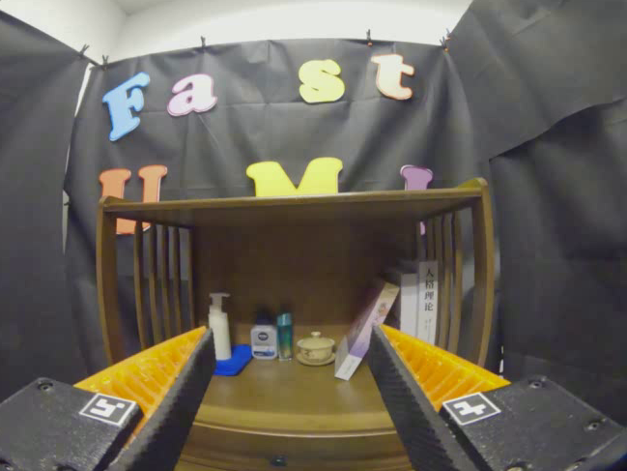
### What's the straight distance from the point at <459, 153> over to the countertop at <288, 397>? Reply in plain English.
It comes to 1.112 metres.

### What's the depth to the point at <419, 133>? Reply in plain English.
I'd estimate 1.107 metres.

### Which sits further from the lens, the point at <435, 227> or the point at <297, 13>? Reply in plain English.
Farther: the point at <297, 13>

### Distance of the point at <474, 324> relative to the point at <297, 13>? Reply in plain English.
roughly 2.095 metres

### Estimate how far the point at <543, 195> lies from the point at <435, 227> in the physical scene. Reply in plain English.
That's roughly 0.545 metres.

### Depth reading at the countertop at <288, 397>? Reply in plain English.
The countertop at <288, 397> sits about 0.494 metres away.

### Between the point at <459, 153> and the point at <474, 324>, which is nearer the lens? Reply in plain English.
It's the point at <474, 324>.

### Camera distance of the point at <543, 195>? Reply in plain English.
It's about 0.770 metres away.

